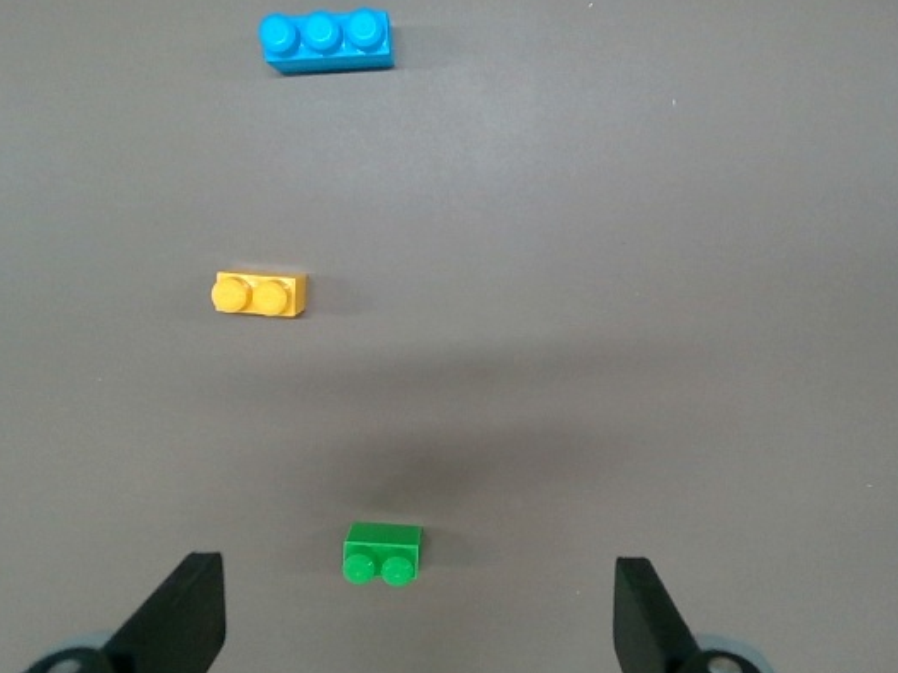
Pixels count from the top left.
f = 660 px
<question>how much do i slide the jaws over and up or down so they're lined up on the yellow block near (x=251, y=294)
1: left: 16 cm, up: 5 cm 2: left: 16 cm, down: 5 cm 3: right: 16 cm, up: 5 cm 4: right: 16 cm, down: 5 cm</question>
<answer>1: left: 16 cm, up: 5 cm</answer>
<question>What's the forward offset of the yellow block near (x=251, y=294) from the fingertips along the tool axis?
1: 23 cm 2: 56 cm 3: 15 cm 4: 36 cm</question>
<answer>4: 36 cm</answer>
